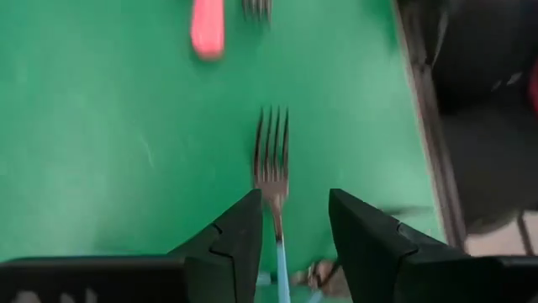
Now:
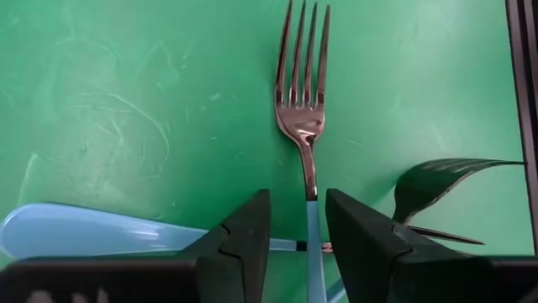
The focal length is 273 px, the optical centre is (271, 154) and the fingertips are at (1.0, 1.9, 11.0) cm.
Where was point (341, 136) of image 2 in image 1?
[301, 201]
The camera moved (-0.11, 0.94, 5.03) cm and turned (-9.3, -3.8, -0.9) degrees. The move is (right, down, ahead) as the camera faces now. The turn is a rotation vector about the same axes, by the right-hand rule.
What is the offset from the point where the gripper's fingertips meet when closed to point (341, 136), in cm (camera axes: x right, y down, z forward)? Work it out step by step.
Match in image 1: (301, 201)
Lens distortion: small
Without the rotation = (301, 201) rotated by (9.3, 3.8, 0.9) degrees = (319, 157)
Parallax in x = 319 - 341 = -22 px
Pixels from centre = 319 - 271 = 48 px
Depth = (focal length * move right - pixels from centre * move ahead) / parallax = (273 * (-0.11) - 48 * 5.03) / (-22) = (-30.03 - 241.44) / (-22) = -271.47 / (-22) = 12.3 cm
Right of the camera = (x - centre x) * depth / focal length = (341 - 271) * 12.3 / 273 = 3.2 cm
Down from the camera = (y - centre y) * depth / focal length = (136 - 154) * 12.3 / 273 = -0.8 cm
Offset = (right, down, depth) - fingertips = (3.2, -0.8, 12.3) - (1.0, 1.9, 11.0) = (2.2, -2.7, 1.3) cm
Between the fingers? no
